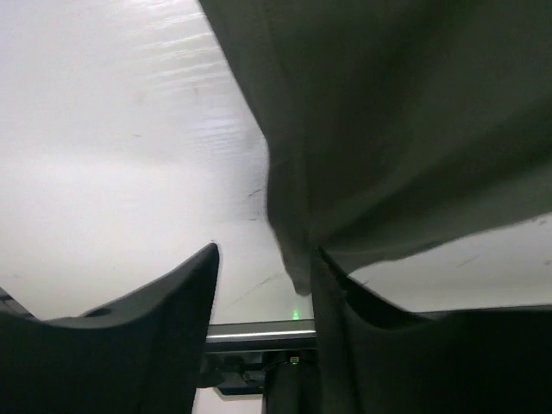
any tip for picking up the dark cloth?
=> pinch a corner and lift gently
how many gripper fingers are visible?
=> Two gripper fingers are visible.
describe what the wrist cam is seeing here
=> A dark green-grey cloth lies on a scuffed white surface, with two black gripper fingers in the foreground.
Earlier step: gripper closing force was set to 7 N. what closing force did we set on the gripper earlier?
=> It was set to 7 N.
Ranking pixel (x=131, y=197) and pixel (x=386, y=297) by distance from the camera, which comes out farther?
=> Pixel (x=386, y=297).
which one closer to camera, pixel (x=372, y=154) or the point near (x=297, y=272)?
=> Pixel (x=372, y=154).
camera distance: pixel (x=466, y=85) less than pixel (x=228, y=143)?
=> Yes.
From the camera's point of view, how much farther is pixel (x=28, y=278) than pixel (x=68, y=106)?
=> 9.5 centimetres.
